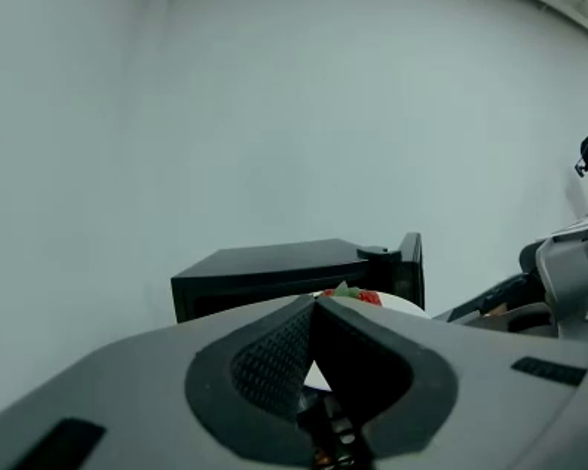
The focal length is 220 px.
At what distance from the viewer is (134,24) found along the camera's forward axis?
716 mm

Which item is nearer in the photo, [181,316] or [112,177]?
[181,316]

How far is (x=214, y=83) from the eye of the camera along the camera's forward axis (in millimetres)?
822

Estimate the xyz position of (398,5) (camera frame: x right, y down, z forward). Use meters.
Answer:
(0.576, -1.258, 0.754)

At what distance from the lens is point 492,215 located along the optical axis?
2.951ft

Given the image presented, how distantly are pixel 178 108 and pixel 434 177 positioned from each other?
1196 millimetres

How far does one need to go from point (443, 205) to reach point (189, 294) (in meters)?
1.026

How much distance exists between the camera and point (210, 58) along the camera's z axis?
807 mm

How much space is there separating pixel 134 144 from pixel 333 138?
35.12 inches

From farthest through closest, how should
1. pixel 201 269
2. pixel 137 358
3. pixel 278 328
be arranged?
pixel 201 269 > pixel 278 328 > pixel 137 358

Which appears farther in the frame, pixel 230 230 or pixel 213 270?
pixel 230 230

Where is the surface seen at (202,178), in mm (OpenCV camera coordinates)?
(-379, -221, 871)

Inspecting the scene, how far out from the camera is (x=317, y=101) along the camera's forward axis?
836mm

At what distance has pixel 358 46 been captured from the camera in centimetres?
79.9

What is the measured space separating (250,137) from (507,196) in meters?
1.336

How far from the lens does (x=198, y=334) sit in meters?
0.082

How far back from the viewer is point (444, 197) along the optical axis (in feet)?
2.915

